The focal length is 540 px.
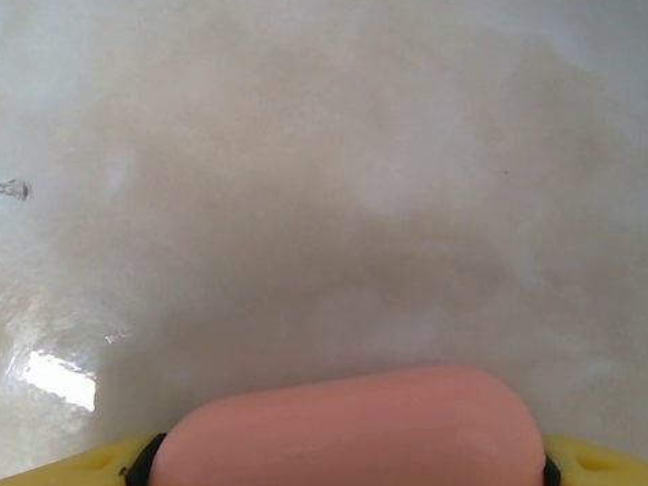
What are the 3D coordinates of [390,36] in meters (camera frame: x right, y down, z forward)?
(0.011, -0.033, 0.087)

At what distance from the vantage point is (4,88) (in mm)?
89

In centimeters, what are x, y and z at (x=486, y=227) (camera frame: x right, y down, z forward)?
(2.7, -0.3, 8.9)

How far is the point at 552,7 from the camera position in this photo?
8.6 centimetres

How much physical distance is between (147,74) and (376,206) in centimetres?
4.2

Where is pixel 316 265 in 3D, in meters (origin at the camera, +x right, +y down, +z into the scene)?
(-0.001, 0.004, 0.090)

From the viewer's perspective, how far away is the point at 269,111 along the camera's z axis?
0.088 meters

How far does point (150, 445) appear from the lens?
0.281 feet

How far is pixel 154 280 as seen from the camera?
0.090 meters

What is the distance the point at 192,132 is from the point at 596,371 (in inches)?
3.11

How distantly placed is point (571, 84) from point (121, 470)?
9.2 cm

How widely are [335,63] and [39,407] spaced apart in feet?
0.250

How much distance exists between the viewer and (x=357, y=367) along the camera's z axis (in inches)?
3.58

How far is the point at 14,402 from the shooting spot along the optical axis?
92 millimetres

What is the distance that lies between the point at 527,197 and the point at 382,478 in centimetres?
5.0

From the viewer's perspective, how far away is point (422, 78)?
0.287 ft

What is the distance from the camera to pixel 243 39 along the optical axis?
88mm
